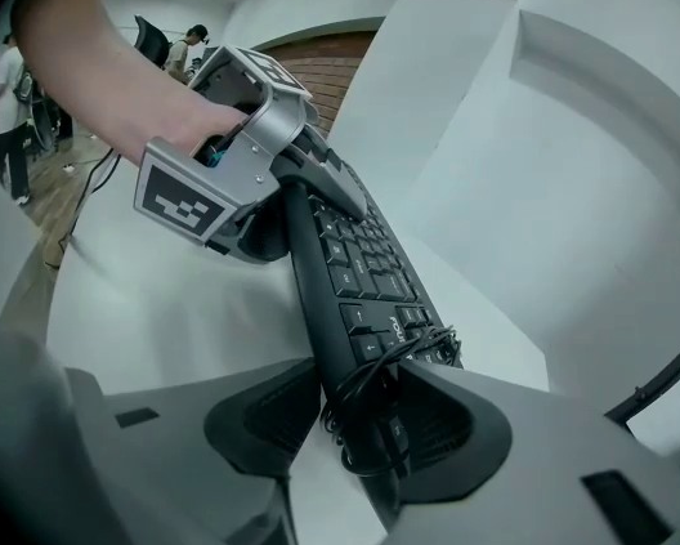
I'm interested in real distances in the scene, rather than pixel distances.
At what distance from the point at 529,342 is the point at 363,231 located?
45.4 cm

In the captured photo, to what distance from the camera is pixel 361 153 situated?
0.528 m

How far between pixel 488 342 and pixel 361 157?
1.873 ft

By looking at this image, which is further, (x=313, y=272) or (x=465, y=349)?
(x=465, y=349)

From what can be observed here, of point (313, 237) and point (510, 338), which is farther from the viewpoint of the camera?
point (510, 338)

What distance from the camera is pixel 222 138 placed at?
9.5 centimetres

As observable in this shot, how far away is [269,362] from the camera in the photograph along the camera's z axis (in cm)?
14.2

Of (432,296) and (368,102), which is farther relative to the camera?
(368,102)

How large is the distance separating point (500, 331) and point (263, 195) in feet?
1.365

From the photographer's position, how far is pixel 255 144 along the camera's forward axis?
10.2 centimetres

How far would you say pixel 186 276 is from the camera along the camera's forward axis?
16.4 cm

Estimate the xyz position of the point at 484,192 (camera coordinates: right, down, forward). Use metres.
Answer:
(0.387, -0.215, 0.412)

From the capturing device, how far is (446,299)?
0.983ft

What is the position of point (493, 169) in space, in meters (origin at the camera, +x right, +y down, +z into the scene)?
(0.403, -0.273, 0.379)

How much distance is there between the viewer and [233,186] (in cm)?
8.8

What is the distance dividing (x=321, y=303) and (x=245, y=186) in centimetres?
7.5

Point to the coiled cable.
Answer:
(374, 376)

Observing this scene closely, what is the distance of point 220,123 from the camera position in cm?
9.1
